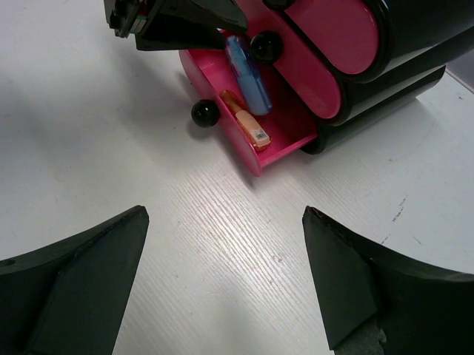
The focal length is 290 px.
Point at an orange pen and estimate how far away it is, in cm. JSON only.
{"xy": [255, 133], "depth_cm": 30.9}
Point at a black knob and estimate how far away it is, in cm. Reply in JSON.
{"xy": [204, 112], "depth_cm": 30.0}
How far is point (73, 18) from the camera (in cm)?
39.1
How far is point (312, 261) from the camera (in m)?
0.136
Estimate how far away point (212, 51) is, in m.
0.352
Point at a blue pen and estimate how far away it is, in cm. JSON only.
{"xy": [252, 88], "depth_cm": 29.9}
